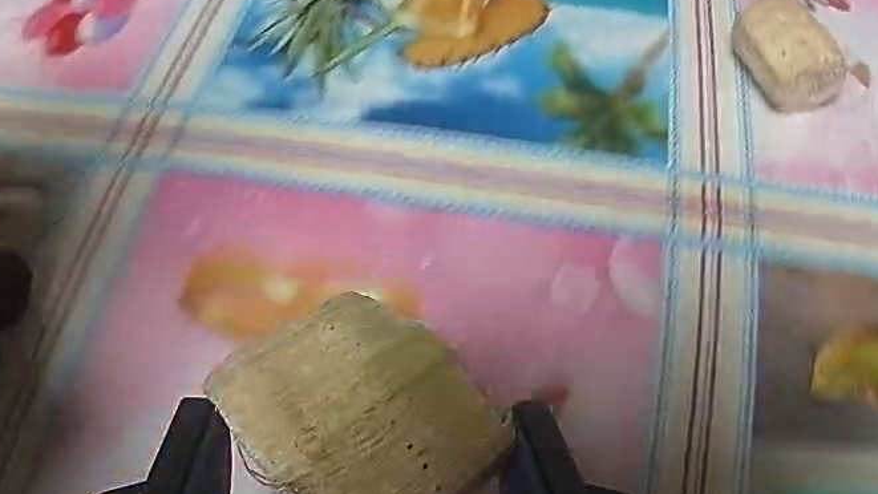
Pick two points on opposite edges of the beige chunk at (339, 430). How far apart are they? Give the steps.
Real size ≈ 2.7 cm
Opposite edges: (274, 488), (440, 342)
Size in the image = √((440 − 274)² + (488 − 342)²) = 221 px
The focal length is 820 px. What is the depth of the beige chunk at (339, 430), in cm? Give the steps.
Distance from the camera = focal length × real size ÷ size in the image = 820 × 2.7 ÷ 221 = 10.0 cm
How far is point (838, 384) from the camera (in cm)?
14.8
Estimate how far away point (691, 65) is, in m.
0.20
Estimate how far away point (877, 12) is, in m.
0.21
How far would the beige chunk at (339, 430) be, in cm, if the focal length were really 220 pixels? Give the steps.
Distance from the camera = focal length × real size ÷ size in the image = 220 × 2.7 ÷ 221 = 2.7 cm
